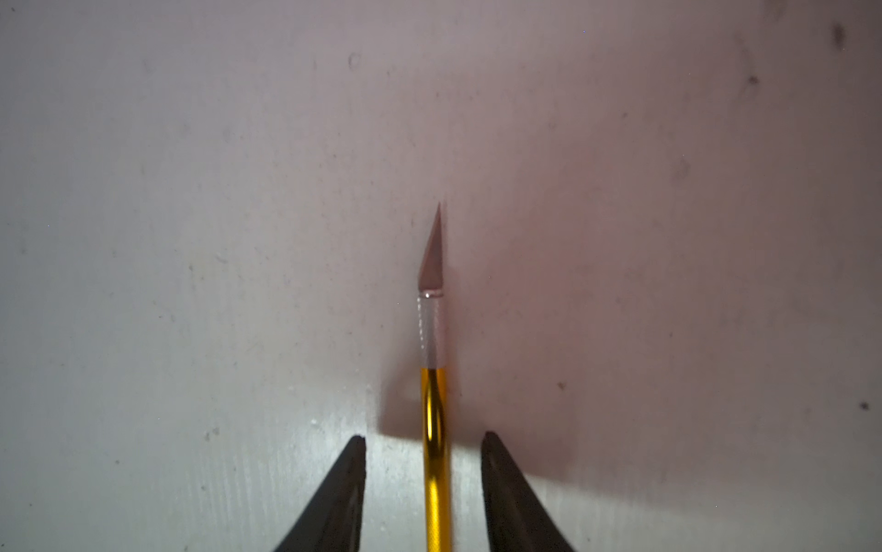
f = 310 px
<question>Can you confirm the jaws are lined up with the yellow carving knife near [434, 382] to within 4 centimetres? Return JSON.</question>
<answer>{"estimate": true}</answer>
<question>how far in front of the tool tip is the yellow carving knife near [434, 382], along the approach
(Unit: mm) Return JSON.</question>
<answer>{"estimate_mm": 9}</answer>
